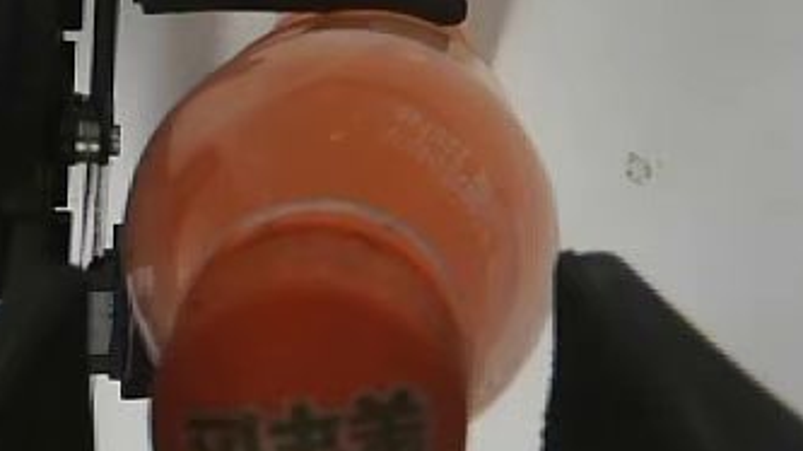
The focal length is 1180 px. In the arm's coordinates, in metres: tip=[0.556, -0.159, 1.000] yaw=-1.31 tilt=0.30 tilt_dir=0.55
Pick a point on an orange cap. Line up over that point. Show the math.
Orange cap: pixel (312, 425)
Spot straight below the gripper: (324, 354)
Error right in the image ≈ 0.001 m
Error up in the image ≈ 0.003 m
Image right, in the arm's axes = (cos(yaw), sin(yaw)) = (cos(-1.31), sin(-1.31)) = (0.258, -0.966)
Image up, in the arm's axes = (-sin(yaw), cos(yaw)) = (0.966, 0.258)
Move = error right * image right + error up * image up = 0.001 * (0.258, -0.966) + 0.003 * (0.966, 0.258) = (0.003, 0.000) m
New position = tip + move = (0.556, -0.159) + (0.003, 0.000) = (0.559, -0.159) m
Distance to move = sqrt(0.003^2 + 0.000^2) = 0.003 m
Already lined up (within 0.02 m)? 0.003 < 0.02, so yes
